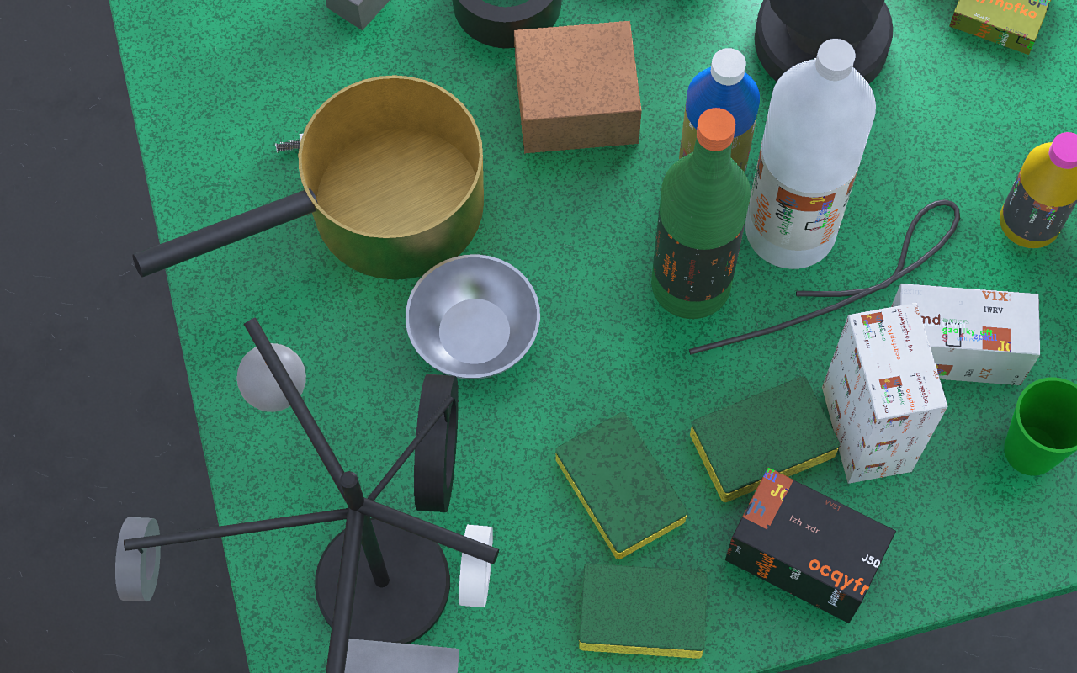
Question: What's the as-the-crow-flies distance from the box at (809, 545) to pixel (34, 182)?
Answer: About 1.53 meters

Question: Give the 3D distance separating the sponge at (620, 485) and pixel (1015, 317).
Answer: About 0.38 meters

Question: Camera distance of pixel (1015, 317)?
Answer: About 1.63 meters

